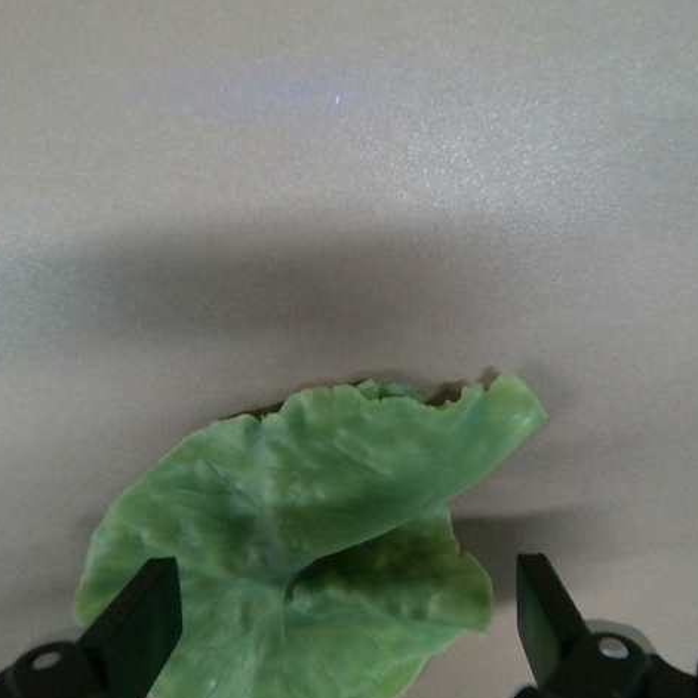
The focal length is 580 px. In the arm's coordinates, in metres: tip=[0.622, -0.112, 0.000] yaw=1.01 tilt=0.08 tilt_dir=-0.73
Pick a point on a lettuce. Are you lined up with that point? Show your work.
Lettuce: at (303, 516)
Going straight down, the gripper lands at: (349, 563)
Error right in the picture ≈ -0.012 m
Error up in the picture ≈ 0.019 m
Picture right, in the arm's axes = (cos(yaw), sin(yaw)) = (cos(1.01), sin(1.01)) = (0.532, 0.847)
Picture up, in the arm's axes = (-sin(yaw), cos(yaw)) = (-0.847, 0.532)
Move = error right × picture right + error up × picture up = -0.012 × (0.532, 0.847) + 0.019 × (-0.847, 0.532) = (-0.022, 0.000) m
Target = tip + move = (0.622, -0.112) + (-0.022, 0.000) = (0.600, -0.112) m
Length of the move = √((-0.022)² + 0.000²) = 0.022 m
Lined up (within 0.02 m)? 0.022 ≥ 0.02, so no
